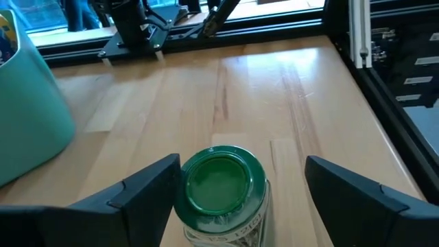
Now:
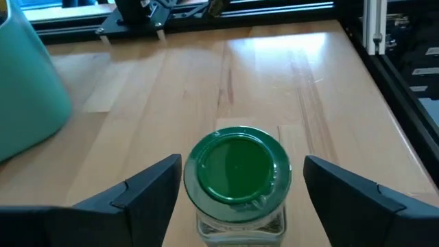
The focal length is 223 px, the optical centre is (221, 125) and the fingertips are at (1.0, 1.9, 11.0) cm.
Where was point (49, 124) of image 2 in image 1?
[54, 144]
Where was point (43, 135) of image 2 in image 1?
[48, 155]
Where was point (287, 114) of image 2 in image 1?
[279, 129]
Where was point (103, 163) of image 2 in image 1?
[105, 181]
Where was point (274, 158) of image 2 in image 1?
[251, 174]
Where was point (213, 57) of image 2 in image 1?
[209, 75]
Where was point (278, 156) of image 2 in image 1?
[255, 173]
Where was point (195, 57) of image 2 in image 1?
[192, 76]
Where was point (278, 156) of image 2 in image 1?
[255, 172]
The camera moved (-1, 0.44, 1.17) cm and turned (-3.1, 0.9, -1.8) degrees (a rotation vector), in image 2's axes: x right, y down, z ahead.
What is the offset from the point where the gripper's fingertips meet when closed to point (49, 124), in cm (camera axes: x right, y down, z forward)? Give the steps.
In image 1: (54, 144)
Lens distortion: small
With the camera's turn undone = (54, 144) rotated by (3.1, -0.9, 1.8) degrees = (49, 127)
Parallax in y = 127 − 124 = 3 px, too small to triangulate
Depth ≈ 25.5 cm
Right of the camera ≈ -19.9 cm
Down from the camera ≈ -0.1 cm
From the fingertips = (right, down, depth) − fingertips = (-19.9, -0.1, 25.5) − (1.0, 1.9, 11.0) = (-20.9, -2.0, 14.5) cm
Is that point where the fingertips would close? no
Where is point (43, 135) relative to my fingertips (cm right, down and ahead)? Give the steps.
In image 1: (48, 155)
Lens distortion: small
With the camera's turn undone = (48, 155) rotated by (3.1, -0.9, 1.8) degrees = (43, 138)
Parallax in y = 138 − 135 = 3 px, too small to triangulate
Depth ≈ 25.5 cm
Right of the camera ≈ -20.7 cm
Down from the camera ≈ 1.1 cm
From the fingertips = (right, down, depth) − fingertips = (-20.7, 1.1, 25.5) − (1.0, 1.9, 11.0) = (-21.7, -0.8, 14.5) cm
Is that point where the fingertips would close? no
